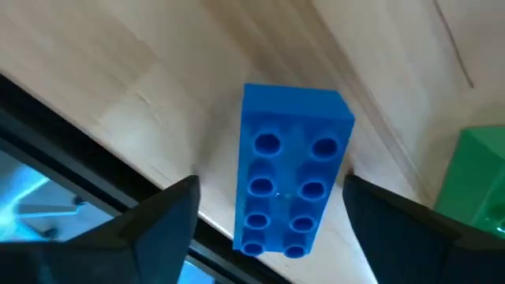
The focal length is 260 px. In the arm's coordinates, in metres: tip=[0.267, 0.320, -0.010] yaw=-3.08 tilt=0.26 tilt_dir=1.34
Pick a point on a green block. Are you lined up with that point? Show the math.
Green block: pixel (473, 181)
Spot straight below the gripper: (276, 183)
Offset right in the image ≈ 0.072 m
Offset up in the image ≈ 0.012 m
Image right, in the arm's axes = (cos(yaw), sin(yaw)) = (cos(-3.08), sin(-3.08)) = (-0.998, -0.062)
Image up, in the arm's axes = (-sin(yaw), cos(yaw)) = (0.062, -0.998)
Move = offset right × image right + offset up × image up = 0.072 × (-0.998, -0.062) + 0.012 × (0.062, -0.998) = (-0.071, -0.016) m
Goal = tip + move = (0.267, 0.320) + (-0.071, -0.016) = (0.196, 0.304) m
Length of the move = √((-0.071)² + (-0.016)²) = 0.073 m
Lined up (within 0.02 m)? 0.073 ≥ 0.02, so no
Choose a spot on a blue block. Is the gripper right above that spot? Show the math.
Blue block: pixel (292, 193)
Spot straight below the gripper: (276, 183)
Offset right in the image ≈ 0.005 m
Offset up in the image ≈ 0.013 m (measured parallel to the ground, though from here the point appears below the landing spot)
Image right, in the arm's axes = (cos(yaw), sin(yaw)) = (cos(-3.08), sin(-3.08)) = (-0.998, -0.062)
Image up, in the arm's axes = (-sin(yaw), cos(yaw)) = (0.062, -0.998)
Move = offset right × image right + offset up × image up = 0.005 × (-0.998, -0.062) + 0.013 × (0.062, -0.998) = (-0.004, -0.013) m
Goal = tip + move = (0.267, 0.320) + (-0.004, -0.013) = (0.263, 0.307) m
Length of the move = √((-0.004)² + (-0.013)²) = 0.014 m
Lined up (within 0.02 m)? 0.014 < 0.02, so yes
